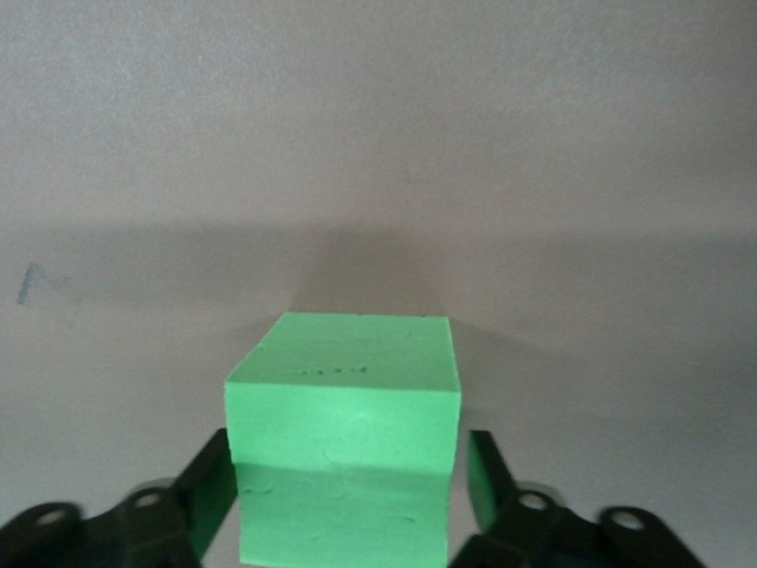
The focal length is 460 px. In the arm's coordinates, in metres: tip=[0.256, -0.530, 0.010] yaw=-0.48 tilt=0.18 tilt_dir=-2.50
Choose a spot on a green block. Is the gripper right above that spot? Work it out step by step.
Green block: at (344, 404)
Where the gripper would land: (353, 462)
Gap right in the image ≈ 0.005 m
Gap up in the image ≈ 0.044 m
Image right, in the arm's axes = (cos(yaw), sin(yaw)) = (cos(-0.48), sin(-0.48)) = (0.887, -0.462)
Image up, in the arm's axes = (-sin(yaw), cos(yaw)) = (0.462, 0.887)
Move = gap right * image right + gap up * image up = 0.005 * (0.887, -0.462) + 0.044 * (0.462, 0.887) = (0.025, 0.037) m
Target = tip + move = (0.256, -0.530) + (0.025, 0.037) = (0.281, -0.493) m
Distance to move = sqrt(0.025^2 + 0.037^2) = 0.045 m
Lined up (within 0.02 m)? 0.045 >= 0.02, so no
